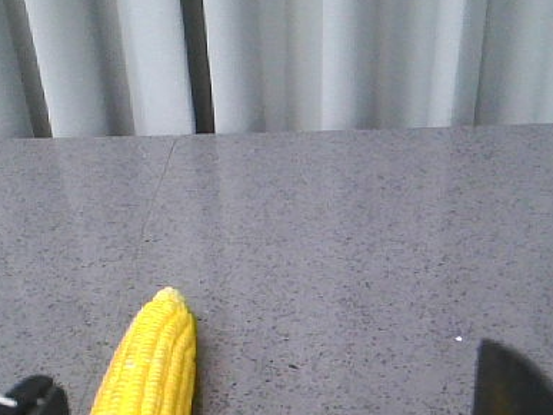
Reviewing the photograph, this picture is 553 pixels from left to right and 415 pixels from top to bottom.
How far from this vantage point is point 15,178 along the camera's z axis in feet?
2.198

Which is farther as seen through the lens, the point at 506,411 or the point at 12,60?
the point at 12,60

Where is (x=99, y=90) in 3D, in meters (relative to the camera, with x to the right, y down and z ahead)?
(-0.189, -0.124, 0.752)

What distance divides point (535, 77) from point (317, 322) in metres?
0.412

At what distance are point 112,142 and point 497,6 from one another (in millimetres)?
410

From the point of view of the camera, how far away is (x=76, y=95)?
739 mm

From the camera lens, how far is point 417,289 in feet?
1.620

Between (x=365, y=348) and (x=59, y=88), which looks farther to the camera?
(x=59, y=88)

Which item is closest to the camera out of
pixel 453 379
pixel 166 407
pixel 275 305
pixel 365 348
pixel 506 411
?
pixel 506 411

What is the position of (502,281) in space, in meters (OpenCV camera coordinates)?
(0.159, 0.052, 0.499)

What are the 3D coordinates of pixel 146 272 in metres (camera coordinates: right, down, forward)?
(-0.097, 0.049, 0.523)

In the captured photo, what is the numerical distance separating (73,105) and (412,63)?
0.354 m

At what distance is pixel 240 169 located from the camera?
0.669m

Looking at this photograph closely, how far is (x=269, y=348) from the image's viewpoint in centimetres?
44.5

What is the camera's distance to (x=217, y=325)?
18.37 inches

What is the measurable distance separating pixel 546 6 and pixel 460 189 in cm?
21.7

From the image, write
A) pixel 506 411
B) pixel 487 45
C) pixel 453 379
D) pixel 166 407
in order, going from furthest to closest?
pixel 487 45 > pixel 453 379 > pixel 166 407 > pixel 506 411

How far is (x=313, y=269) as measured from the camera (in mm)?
519

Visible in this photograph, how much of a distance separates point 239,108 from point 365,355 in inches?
14.90

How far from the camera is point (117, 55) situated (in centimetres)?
73.5

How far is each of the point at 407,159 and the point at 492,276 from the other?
196 millimetres

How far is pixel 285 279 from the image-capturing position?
510 millimetres

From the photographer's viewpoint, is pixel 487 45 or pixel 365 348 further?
pixel 487 45
